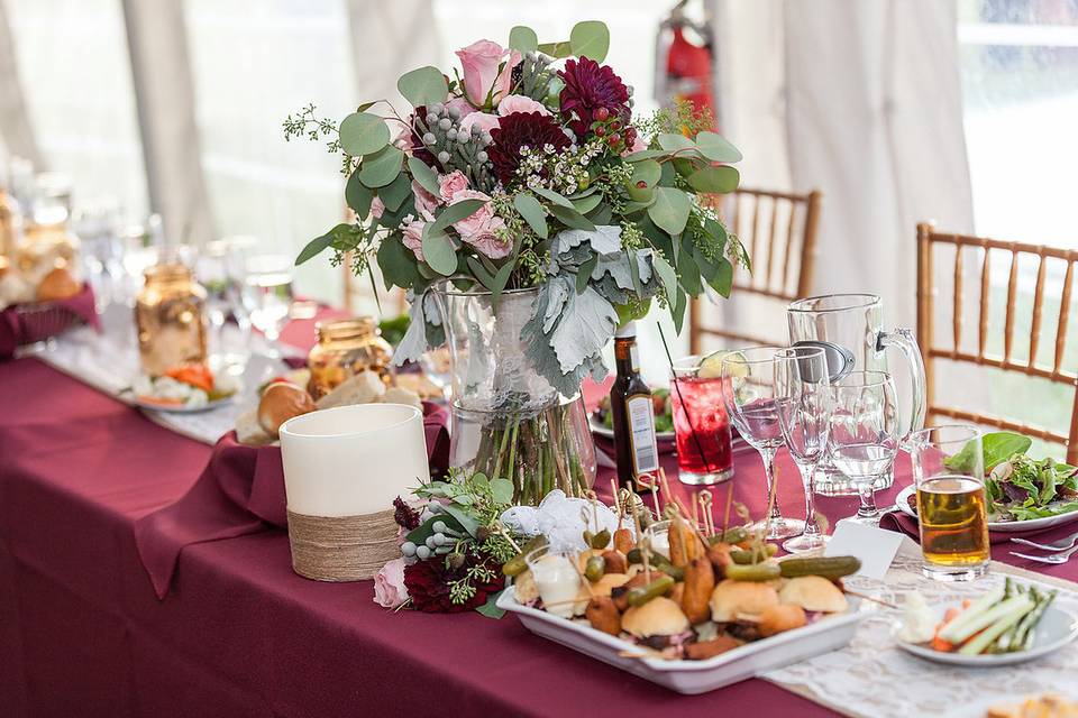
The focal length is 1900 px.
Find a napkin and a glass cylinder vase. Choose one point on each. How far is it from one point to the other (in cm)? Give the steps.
Napkin: at (240, 498), depth ≈ 216.3 cm
Glass cylinder vase: at (509, 401), depth ≈ 199.6 cm
Offset across the image ≈ 32.8 cm
Depth offset = 216.3 − 199.6 = 16.7 cm
Straight-line distance = √(offset across the image² + depth offset²) = √(32.8² + 16.7²) = 36.8 cm
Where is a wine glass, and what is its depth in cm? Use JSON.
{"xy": [804, 425], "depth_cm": 187.6}
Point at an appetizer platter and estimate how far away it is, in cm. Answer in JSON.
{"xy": [683, 599], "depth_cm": 167.4}
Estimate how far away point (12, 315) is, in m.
3.17
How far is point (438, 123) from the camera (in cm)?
193.2
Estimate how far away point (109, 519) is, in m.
2.26
